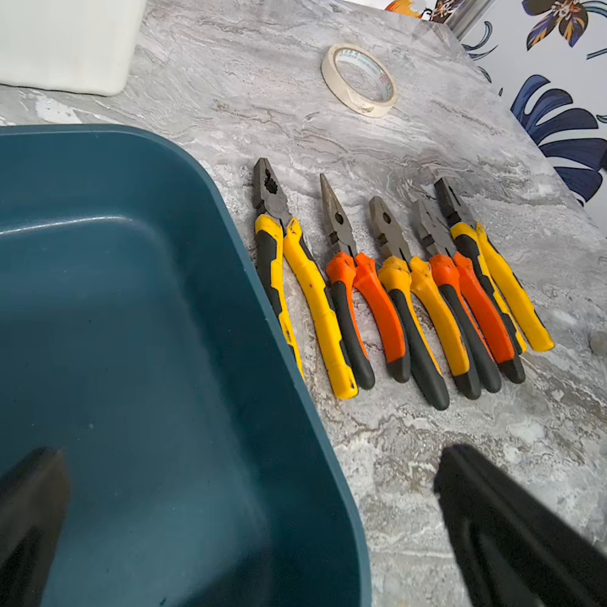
To be level with the storage box seen at (x=28, y=311), the gripper must still advance 4.3 in.
The side offset from the fingertips to the pliers seen at (x=396, y=283) works out to 4.3 in right.
The side offset from the fingertips to the storage box seen at (x=28, y=311) works out to 4.6 in left.
The approach-axis offset between the TCP and the pliers seen at (x=396, y=283) is 8.0 in.
